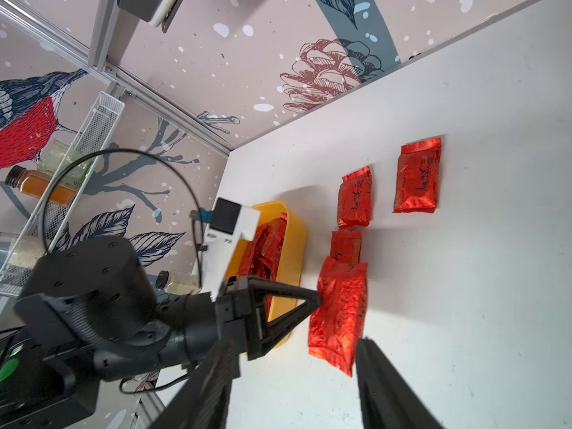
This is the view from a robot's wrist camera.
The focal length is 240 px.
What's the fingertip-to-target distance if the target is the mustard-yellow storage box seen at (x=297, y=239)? 33.1 centimeters
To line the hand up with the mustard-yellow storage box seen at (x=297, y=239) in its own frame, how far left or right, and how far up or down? right: 0.7 centimeters / down: 14.1 centimeters
